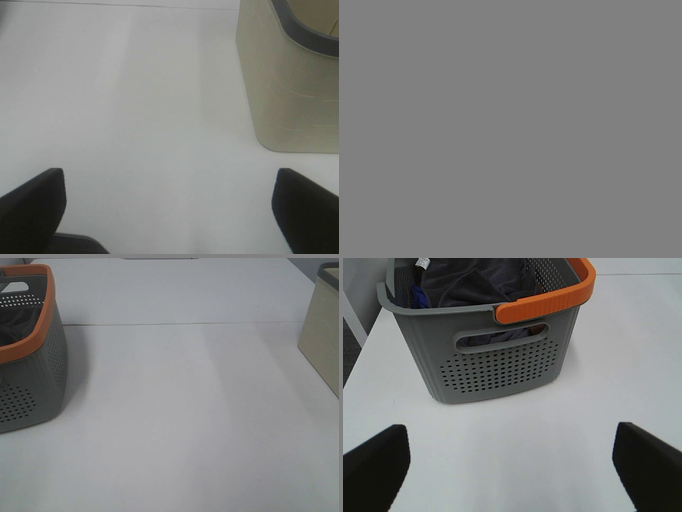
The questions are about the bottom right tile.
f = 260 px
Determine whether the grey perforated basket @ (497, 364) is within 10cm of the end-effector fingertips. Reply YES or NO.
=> NO
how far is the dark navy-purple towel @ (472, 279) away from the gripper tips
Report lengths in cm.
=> I'd put it at 41.1cm.
